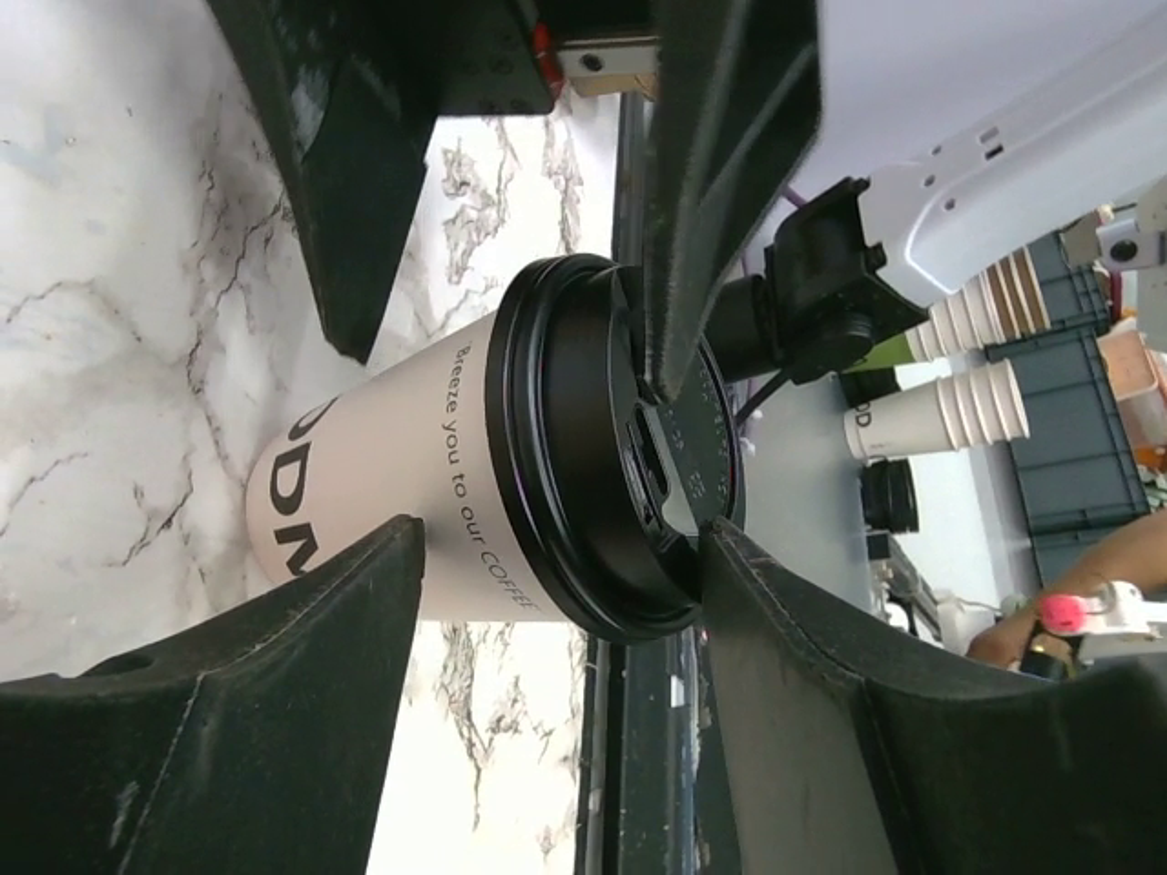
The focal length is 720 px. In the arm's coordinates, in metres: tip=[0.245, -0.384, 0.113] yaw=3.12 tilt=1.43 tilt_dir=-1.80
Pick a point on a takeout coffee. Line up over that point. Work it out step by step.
Takeout coffee: at (438, 474)
Going straight down, the gripper lands at: (557, 536)
Error right in the picture ≈ -0.021 m
Error up in the picture ≈ 0.011 m
Picture right, in the arm's axes = (cos(yaw), sin(yaw)) = (cos(3.12), sin(3.12)) = (-1.000, 0.022)
Picture up, in the arm's axes = (-sin(yaw), cos(yaw)) = (-0.022, -1.000)
Move = error right · picture right + error up · picture up = -0.021 · (-1.000, 0.022) + 0.011 · (-0.022, -1.000) = (0.021, -0.011) m
Target = tip + move = (0.245, -0.384) + (0.021, -0.011) = (0.266, -0.395) m
Length of the move = √(0.021² + (-0.011)²) = 0.024 m
Lined up before the move (within 0.02 m)? 0.024 ≥ 0.02, so no
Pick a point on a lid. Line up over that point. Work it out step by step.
Lid: at (584, 456)
Going straight down, the gripper lands at: (557, 536)
Error right in the picture ≈ -0.016 m (as if seen from straight overhead; perspective puts the point's pixel right of the landing spot)
Error up in the picture ≈ 0.008 m
Picture right, in the arm's axes = (cos(yaw), sin(yaw)) = (cos(3.12), sin(3.12)) = (-1.000, 0.022)
Picture up, in the arm's axes = (-sin(yaw), cos(yaw)) = (-0.022, -1.000)
Move = error right · picture right + error up · picture up = -0.016 · (-1.000, 0.022) + 0.008 · (-0.022, -1.000) = (0.016, -0.008) m
Target = tip + move = (0.245, -0.384) + (0.016, -0.008) = (0.261, -0.392) m
Length of the move = √(0.016² + (-0.008)²) = 0.018 m
Lined up before the move (within 0.02 m)? 0.018 < 0.02, so yes
